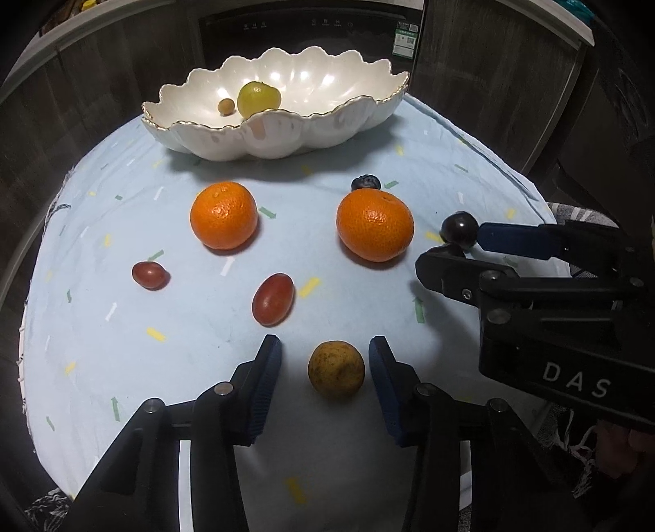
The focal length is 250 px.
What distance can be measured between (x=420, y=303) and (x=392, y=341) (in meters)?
0.030

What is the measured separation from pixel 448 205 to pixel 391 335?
122 millimetres

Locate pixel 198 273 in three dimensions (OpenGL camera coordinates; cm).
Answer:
(-8.0, 0.3, -14.7)

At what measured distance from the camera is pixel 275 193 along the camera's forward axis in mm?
181

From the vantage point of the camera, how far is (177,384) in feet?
0.364

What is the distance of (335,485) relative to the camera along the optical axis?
8.9 cm

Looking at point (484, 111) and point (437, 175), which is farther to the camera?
point (484, 111)

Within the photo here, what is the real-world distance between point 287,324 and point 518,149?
61.1cm

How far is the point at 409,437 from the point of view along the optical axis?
0.061 m

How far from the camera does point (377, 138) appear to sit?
0.739 feet

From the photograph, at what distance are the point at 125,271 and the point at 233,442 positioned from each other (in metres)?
0.156

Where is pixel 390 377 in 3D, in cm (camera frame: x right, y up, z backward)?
(2.4, -3.6, -8.5)

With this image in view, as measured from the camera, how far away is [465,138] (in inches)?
9.33

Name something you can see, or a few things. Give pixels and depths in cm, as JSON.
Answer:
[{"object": "brown longan", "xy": [336, 369], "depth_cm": 10.0}]

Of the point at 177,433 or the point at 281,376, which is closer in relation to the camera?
the point at 177,433

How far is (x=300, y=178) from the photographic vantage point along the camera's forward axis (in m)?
0.190

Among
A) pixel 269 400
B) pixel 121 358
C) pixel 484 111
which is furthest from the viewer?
pixel 484 111

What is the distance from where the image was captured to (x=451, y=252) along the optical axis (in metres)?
0.119
